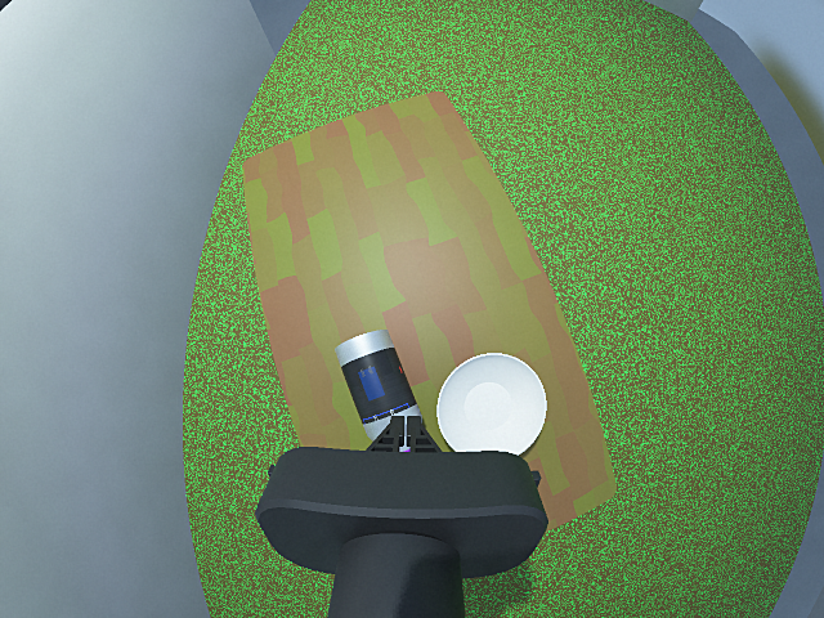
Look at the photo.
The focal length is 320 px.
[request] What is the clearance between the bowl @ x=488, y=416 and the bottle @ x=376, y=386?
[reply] 1.2 cm
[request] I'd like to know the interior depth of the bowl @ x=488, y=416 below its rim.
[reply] 2.3 cm
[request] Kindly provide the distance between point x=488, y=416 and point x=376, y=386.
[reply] 10.1 cm
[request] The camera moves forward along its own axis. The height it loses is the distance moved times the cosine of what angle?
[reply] 12 degrees
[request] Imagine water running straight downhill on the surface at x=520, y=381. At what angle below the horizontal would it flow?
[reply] 44 degrees
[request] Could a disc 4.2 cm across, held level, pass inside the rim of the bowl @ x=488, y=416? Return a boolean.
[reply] true
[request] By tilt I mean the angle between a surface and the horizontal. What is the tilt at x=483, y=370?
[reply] 43 degrees
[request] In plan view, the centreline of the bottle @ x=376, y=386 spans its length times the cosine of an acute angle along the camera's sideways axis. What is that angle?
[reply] 68 degrees
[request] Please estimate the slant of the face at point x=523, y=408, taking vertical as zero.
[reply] 49 degrees
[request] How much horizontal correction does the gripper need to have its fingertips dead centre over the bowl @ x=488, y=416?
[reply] 6.2 cm
